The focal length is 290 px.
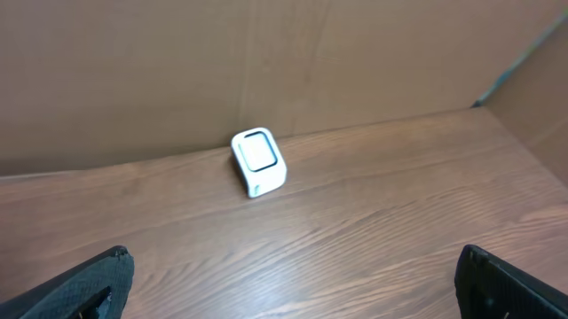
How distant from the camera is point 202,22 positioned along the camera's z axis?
1.468ft

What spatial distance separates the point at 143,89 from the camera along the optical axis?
20.13 inches

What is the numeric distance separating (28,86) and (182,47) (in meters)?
0.243

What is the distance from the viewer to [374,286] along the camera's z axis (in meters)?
0.562

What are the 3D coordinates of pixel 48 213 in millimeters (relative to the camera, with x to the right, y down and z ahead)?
(-444, 98, 533)

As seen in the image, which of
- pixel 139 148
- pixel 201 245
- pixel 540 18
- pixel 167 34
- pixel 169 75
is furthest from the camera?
pixel 540 18

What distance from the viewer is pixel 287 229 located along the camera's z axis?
60.2 cm

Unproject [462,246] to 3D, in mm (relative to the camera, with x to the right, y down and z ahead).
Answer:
(405, 197, 652)

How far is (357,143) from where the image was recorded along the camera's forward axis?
78.6 cm

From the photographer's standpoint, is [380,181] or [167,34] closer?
[167,34]

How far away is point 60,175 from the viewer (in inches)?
22.87

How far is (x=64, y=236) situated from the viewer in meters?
0.515

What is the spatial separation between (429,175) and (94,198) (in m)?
0.787

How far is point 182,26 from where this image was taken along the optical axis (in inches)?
17.43

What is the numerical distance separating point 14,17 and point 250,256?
50.1cm

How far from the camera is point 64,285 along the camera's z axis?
0.068 m

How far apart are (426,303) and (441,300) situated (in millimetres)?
36

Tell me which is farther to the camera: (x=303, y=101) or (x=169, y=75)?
(x=303, y=101)

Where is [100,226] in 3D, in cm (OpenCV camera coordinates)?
(-34.7, 12.4, 53.6)

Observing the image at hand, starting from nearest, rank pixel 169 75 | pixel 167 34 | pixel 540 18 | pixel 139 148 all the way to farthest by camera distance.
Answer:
1. pixel 167 34
2. pixel 169 75
3. pixel 139 148
4. pixel 540 18

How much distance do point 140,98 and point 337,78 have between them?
405 mm

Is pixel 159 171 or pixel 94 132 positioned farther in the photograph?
pixel 159 171
